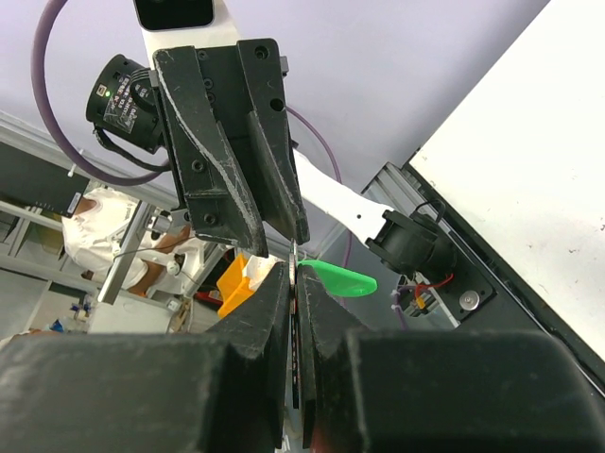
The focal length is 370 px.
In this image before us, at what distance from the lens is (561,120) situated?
0.532m

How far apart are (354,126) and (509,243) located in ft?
1.225

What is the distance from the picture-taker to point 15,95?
58.7 centimetres

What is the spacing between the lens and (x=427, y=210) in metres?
0.672

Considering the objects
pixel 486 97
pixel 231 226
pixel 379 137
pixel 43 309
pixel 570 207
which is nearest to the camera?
pixel 231 226

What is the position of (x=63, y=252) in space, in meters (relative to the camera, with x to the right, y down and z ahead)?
(-1.727, 0.199, 2.689)

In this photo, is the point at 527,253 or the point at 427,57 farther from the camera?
the point at 427,57

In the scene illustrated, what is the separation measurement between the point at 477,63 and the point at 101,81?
0.696 meters

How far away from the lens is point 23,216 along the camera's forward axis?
7.684 ft

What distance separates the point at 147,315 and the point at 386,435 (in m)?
3.087

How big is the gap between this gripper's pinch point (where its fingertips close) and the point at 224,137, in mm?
74

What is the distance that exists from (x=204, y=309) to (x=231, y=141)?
107.50 inches

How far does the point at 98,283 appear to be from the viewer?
2.823 m

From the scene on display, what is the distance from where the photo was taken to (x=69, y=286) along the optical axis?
286.8 cm

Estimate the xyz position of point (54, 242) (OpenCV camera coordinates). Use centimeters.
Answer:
(-176.0, 12.0, 263.3)

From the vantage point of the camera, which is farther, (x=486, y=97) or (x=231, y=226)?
(x=486, y=97)

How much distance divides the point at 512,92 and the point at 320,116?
1.101ft

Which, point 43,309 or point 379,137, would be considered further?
point 43,309

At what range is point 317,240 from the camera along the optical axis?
89.1cm

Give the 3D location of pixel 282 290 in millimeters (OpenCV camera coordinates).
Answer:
(-6, 20, 112)

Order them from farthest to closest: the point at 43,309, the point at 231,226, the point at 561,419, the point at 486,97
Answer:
the point at 43,309 > the point at 486,97 > the point at 231,226 > the point at 561,419

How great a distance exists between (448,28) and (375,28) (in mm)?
138

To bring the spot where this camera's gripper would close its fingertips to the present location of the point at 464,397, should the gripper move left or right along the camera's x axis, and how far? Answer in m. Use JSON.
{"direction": "right", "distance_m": 0.016}

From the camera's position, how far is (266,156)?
177mm

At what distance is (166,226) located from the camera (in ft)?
3.102

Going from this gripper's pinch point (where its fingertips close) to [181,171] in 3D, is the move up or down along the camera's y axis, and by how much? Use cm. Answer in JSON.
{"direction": "up", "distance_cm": 4.8}

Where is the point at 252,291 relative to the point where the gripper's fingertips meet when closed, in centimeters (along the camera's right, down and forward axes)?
(-12.2, 15.4, 82.8)
